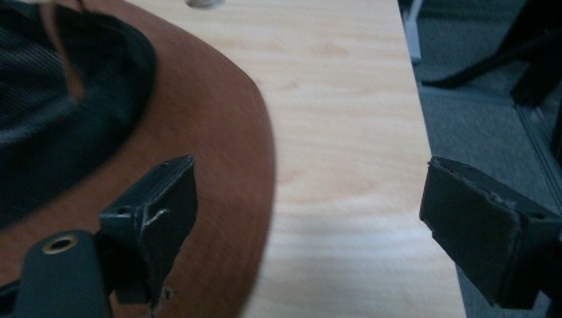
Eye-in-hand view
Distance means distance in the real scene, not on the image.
- distance from the point at 485,125 to the point at 146,232: 1315 millimeters
- brim pixel: 225,153
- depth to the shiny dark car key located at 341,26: not found
